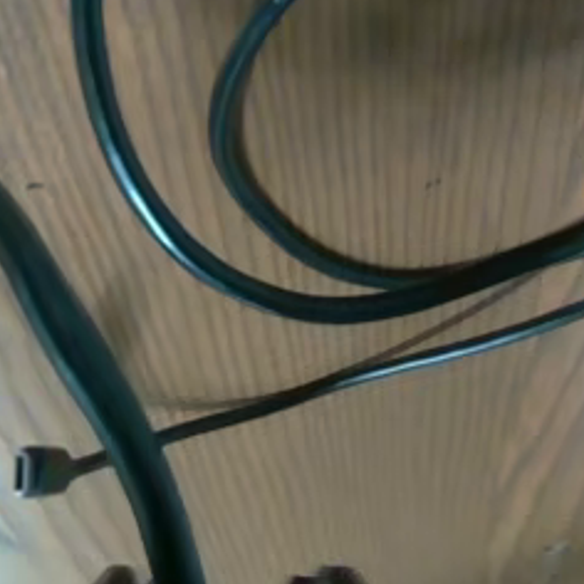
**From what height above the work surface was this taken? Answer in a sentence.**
The lens's height over the work surface is 13 cm.

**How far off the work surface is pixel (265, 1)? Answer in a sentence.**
Pixel (265, 1) is 0 cm above the work surface.

